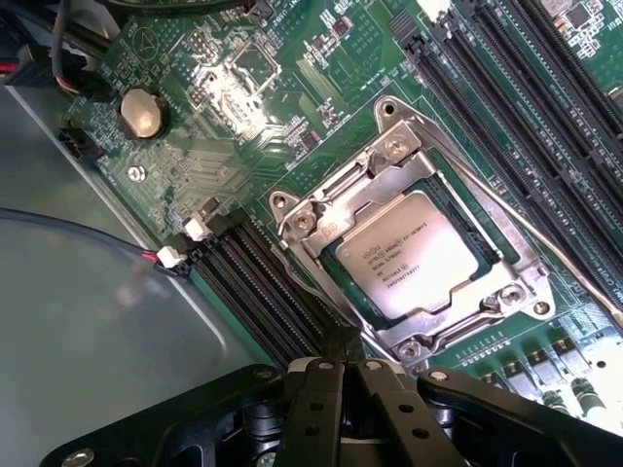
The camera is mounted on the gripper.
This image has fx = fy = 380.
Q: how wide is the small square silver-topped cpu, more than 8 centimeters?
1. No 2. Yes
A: 1
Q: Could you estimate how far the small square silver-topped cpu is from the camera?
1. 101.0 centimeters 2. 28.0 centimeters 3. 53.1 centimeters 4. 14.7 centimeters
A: 4
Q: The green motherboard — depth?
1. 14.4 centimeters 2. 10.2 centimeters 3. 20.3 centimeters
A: 1
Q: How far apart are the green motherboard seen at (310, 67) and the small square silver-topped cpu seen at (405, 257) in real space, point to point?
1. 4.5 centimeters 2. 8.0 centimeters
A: 2
